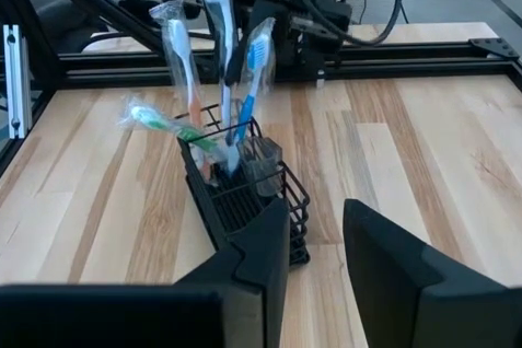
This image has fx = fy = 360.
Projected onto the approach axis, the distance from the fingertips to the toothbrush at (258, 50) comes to 0.220 meters.
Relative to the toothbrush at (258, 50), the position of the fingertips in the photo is lower.
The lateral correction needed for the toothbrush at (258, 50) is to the left.
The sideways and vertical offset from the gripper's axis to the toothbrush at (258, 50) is 0.031 meters left and 0.030 meters up.
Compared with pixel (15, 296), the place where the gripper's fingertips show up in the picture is higher.
